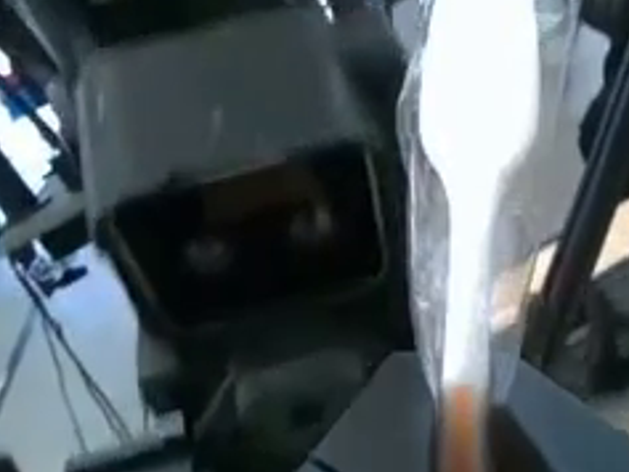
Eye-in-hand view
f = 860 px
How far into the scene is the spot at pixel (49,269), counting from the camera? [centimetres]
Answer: 118.5
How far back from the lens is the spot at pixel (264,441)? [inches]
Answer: 6.6
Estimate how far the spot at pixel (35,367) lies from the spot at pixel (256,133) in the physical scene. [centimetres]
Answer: 368.9
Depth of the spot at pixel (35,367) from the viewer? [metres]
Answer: 3.616
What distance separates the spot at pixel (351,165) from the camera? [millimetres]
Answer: 150
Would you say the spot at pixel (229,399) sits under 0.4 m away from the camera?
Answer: Yep.
